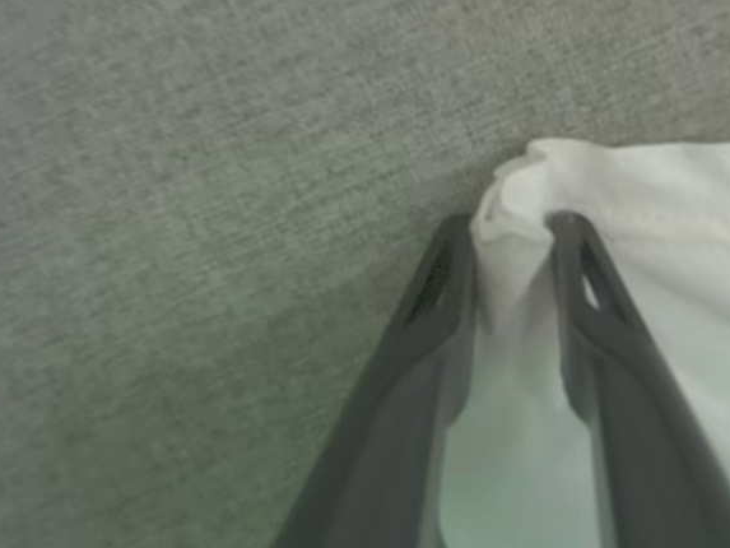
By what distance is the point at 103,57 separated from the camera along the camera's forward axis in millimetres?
95

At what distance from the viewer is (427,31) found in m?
0.087

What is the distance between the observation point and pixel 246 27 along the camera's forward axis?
0.091m

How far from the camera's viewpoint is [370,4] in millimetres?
87
